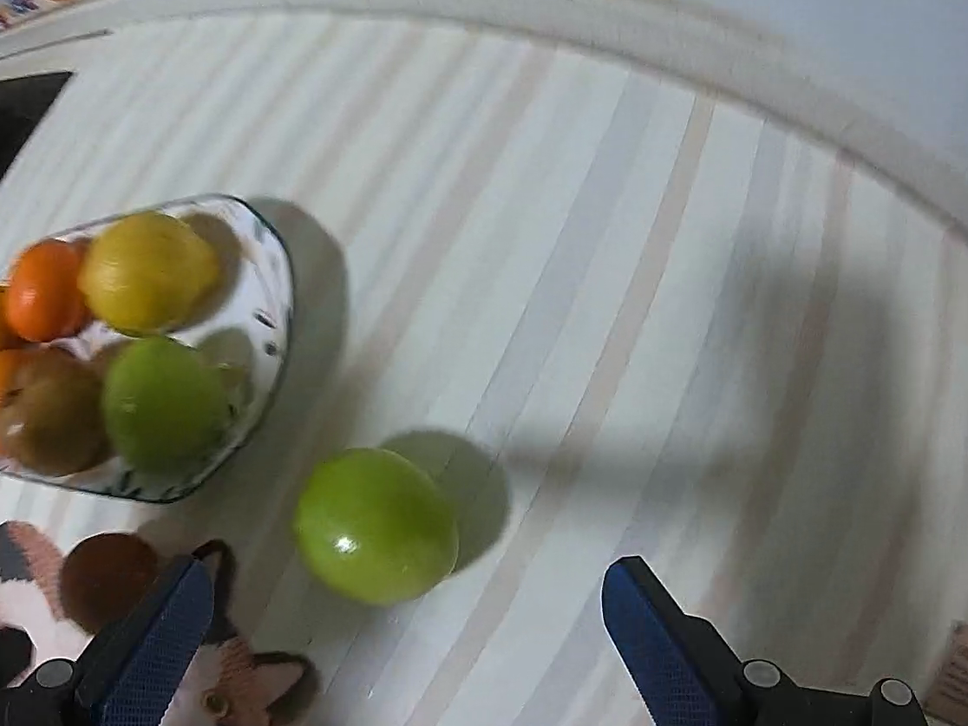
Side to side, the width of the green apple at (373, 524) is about 2.1 inches.
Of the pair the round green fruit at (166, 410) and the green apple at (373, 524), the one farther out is the round green fruit.
